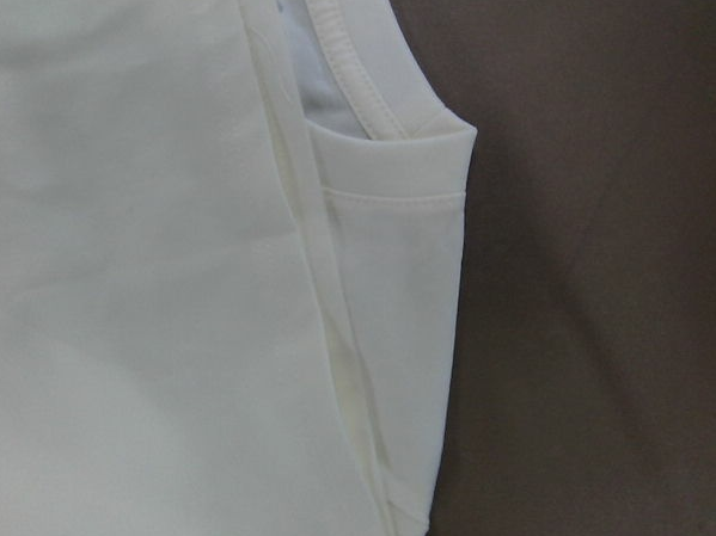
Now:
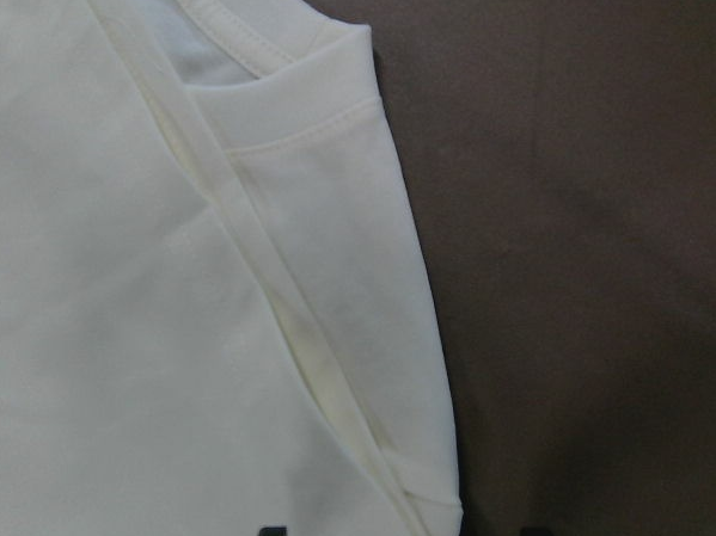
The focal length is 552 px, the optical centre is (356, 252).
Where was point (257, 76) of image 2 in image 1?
[369, 136]
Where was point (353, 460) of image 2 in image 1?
[354, 467]
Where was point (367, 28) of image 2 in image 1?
[474, 130]
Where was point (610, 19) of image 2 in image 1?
[665, 195]
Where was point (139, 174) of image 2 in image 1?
[242, 181]
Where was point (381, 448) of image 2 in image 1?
[379, 465]
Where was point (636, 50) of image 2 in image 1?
[675, 227]
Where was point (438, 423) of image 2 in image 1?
[427, 459]
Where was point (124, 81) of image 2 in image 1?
[251, 94]
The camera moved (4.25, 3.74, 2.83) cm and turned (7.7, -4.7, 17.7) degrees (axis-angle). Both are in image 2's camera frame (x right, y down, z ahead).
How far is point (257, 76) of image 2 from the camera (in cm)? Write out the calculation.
Same point in image 1: (369, 136)
Lens distortion: small
Corrected for the turn = (369, 136) rotated by (-7.7, 4.7, -17.7) degrees = (389, 205)
Disparity in x = 389 − 257 = 132 px
Pixels from centre = 389 − 356 = 33 px
Depth = (focal length × move right − pixels from centre × move ahead) / disparity = (552 × 4.25 − 33 × 2.83) / 132 = (2346 − 93.39) / 132 = 2252.61 / 132 = 17.1 cm
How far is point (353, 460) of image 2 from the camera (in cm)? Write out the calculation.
Same point in image 1: (354, 467)
Lens distortion: small
Corrected for the turn = (354, 467) rotated by (-7.7, 4.7, -17.7) degrees = (482, 541)
Disparity in x = 482 − 353 = 129 px
Pixels from centre = 482 − 356 = 126 px
Depth = (focal length × move right − pixels from centre × move ahead) / disparity = (552 × 4.25 − 126 × 2.83) / 129 = (2346 − 356.58) / 129 = 1989.42 / 129 = 15.4 cm
